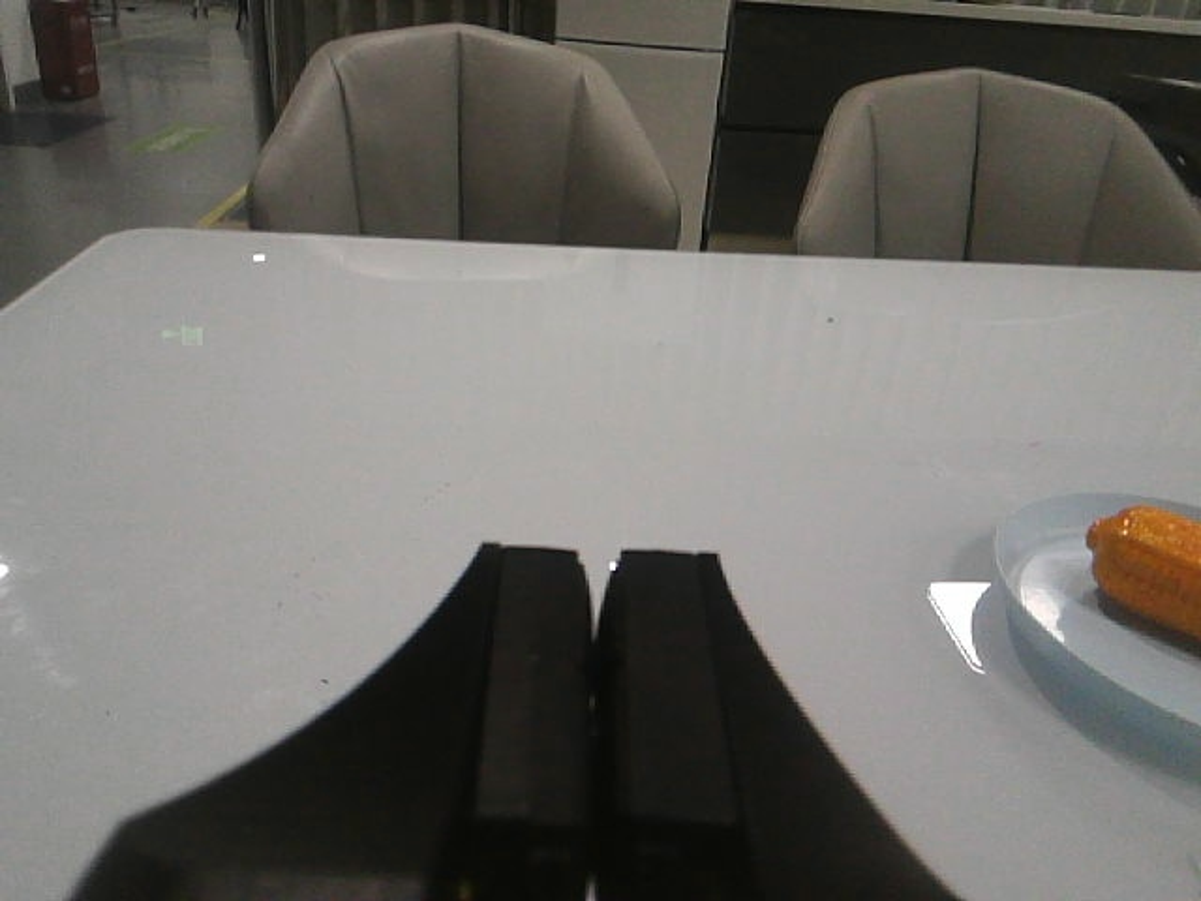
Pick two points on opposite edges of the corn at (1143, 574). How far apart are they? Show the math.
True span ≈ 5.0 cm
Edges: (1143, 505), (1143, 616)
Span in pixels = 616 - 505 = 111 px
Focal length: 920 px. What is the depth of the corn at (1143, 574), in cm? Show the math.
Depth = focal length * true span / span in pixels = 920 * 5.0 / 111 = 41.4 cm
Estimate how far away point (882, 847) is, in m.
0.071
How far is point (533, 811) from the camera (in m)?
0.073
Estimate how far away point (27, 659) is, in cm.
35.4
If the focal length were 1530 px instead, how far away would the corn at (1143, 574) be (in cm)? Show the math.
Depth = focal length * true span / span in pixels = 1530 * 5.0 / 111 = 68.9 cm
